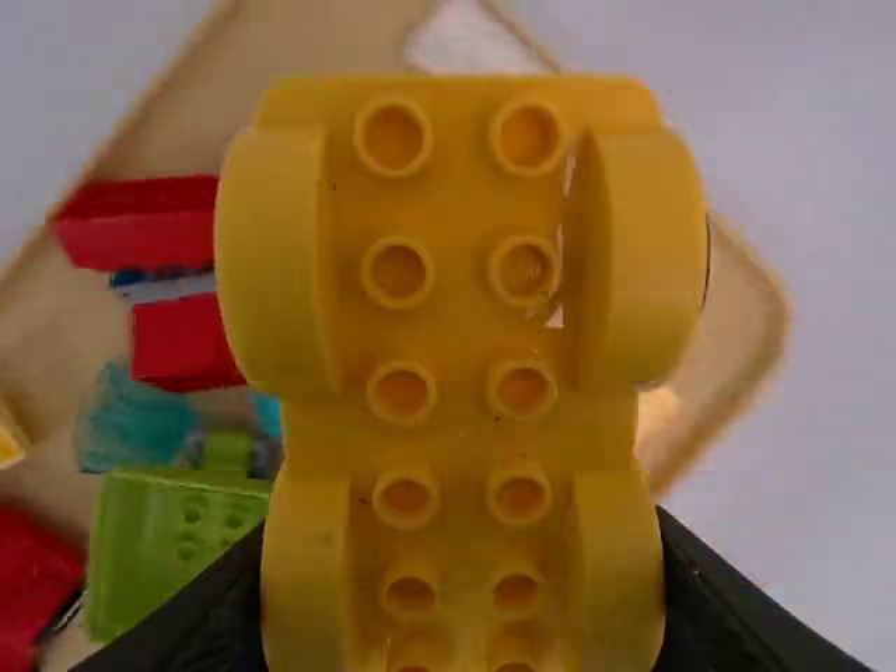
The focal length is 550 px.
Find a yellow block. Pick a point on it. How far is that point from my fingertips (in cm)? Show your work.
Where the fingertips would meet: at (463, 539), depth ~ 9.5 cm
Yellow block: at (462, 521), depth ~ 7.7 cm
Forward = object depth - fingertip depth = 7.7 - 9.5 = -1.8 cm
Right of the fingertips ~ 0.0 cm
Down from the fingertips ~ -0.9 cm
Total distance = sqrt(forward**2 + right**2 + down**2) = sqrt((-1.8)**2 + 0.0**2 + (-0.9)**2) = 2.0 cm
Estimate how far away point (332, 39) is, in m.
0.216
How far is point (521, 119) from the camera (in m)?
0.068
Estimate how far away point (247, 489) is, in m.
0.190
